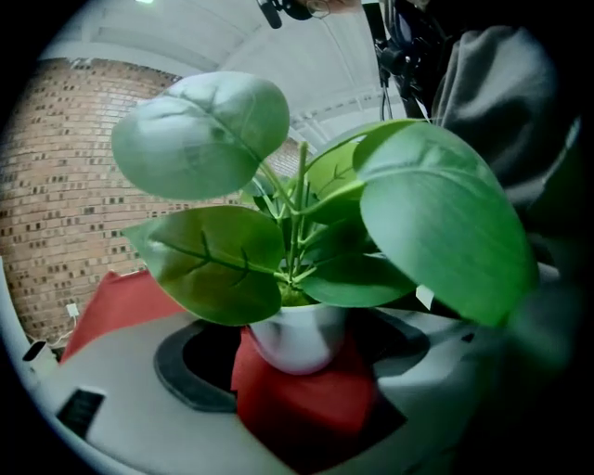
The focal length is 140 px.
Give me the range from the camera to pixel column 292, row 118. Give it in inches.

118.6 in

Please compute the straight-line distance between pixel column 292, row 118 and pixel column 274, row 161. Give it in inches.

58.2 in

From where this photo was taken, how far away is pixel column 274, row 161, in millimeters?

2875 mm

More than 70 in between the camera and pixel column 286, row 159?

Yes

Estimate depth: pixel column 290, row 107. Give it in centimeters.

279.8 cm

